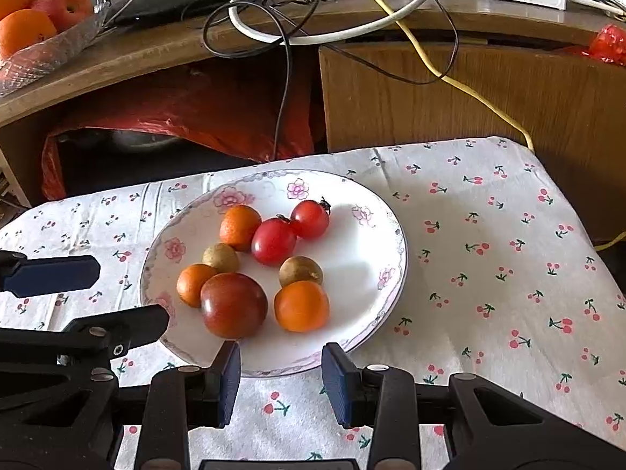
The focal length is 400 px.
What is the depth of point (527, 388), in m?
0.194
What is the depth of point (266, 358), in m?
0.238
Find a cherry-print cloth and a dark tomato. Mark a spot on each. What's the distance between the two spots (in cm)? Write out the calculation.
Cherry-print cloth: at (494, 225), depth ≈ 28.4 cm
Dark tomato: at (233, 304), depth ≈ 23.8 cm
Gap in the image plane ≈ 20.5 cm
Depth gap = 28.4 - 23.8 = 4.6 cm
Straight-line distance = √(gap in the image plane² + depth gap²) = √(20.5² + 4.6²) = 21.0 cm
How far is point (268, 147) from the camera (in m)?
0.459
